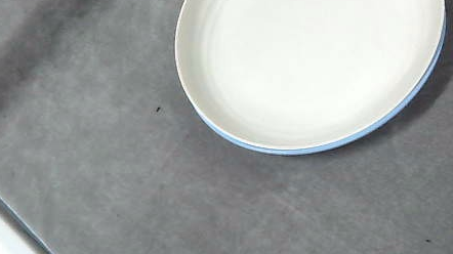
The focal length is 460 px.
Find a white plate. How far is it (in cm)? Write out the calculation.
Position in the image: (311, 30)
Opposite edges: (175, 40), (442, 40)
Size in pixels = 442 - 175 = 267 px
True size ≈ 20.2 cm
Distance = focal length * true size / size in pixels = 460 * 20.2 / 267 = 34.8 cm
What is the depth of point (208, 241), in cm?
34.8
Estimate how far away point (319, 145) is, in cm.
31.8
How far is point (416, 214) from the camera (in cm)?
30.3
